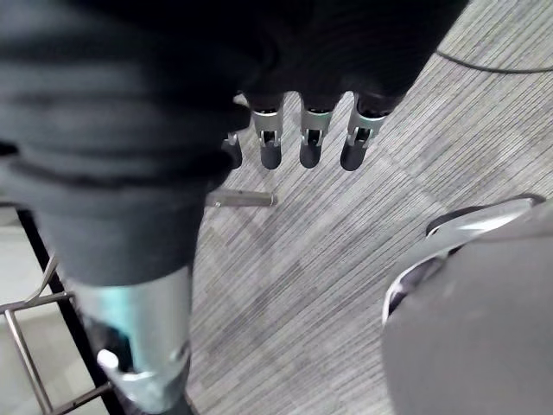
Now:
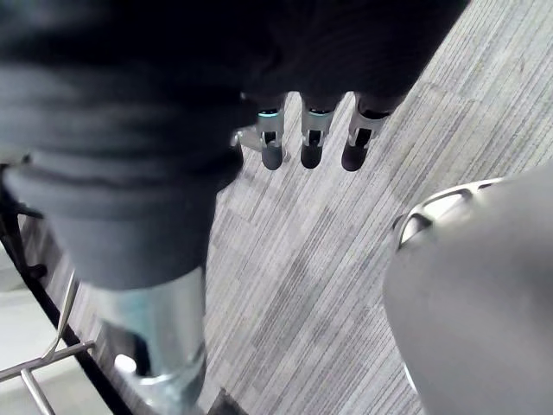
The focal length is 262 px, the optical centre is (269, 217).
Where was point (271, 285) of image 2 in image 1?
[233, 309]
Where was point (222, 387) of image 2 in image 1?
hidden
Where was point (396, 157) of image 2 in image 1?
[372, 243]
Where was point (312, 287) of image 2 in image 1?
[267, 325]
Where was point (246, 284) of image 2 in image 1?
[212, 300]
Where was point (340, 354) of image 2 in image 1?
[275, 386]
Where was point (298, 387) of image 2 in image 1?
[235, 397]
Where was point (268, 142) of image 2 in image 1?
on the gripper
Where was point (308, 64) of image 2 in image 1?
on the gripper
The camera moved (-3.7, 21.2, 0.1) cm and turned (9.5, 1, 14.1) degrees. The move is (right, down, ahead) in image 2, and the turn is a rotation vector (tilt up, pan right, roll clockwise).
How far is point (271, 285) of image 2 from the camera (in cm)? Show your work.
Same point in image 1: (233, 309)
Lens distortion: small
Corrected for the turn = (233, 309) rotated by (-9.5, -1, -14.1) degrees = (256, 368)
Shift in y = 368 - 285 = 83 px
Pixels from centre = 368 - 217 = 151 px
Depth = (focal length × move down - pixels from centre × move ahead) / shift = (262 × 21.2 - 151 × 0.1) / 83 = (5554.4 - 15.1) / 83 = 5539.3 / 83 = 66.7 cm
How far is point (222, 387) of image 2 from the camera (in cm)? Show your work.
Same point in image 1: hidden, so can't triangulate
Estimated depth ≈ 73.3 cm
